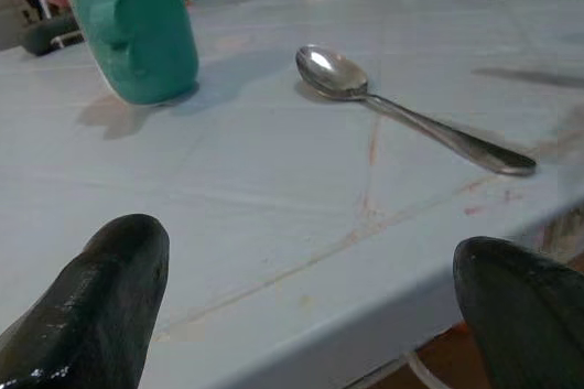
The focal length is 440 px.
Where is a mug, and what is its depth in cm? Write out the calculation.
Pixel: (139, 26)
Edge pixels: (88, 46), (189, 22)
Size in pixels = sqrt((189 - 88)^2 + (46 - 22)^2) = 104 px
Physical size ≈ 7.7 cm
Depth = focal length * physical size / size in pixels = 440 * 7.7 / 104 = 32.6 cm
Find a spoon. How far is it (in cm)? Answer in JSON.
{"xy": [407, 118], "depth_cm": 26.5}
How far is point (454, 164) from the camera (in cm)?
21.9
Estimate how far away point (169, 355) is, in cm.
15.5
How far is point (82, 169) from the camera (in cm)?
29.0
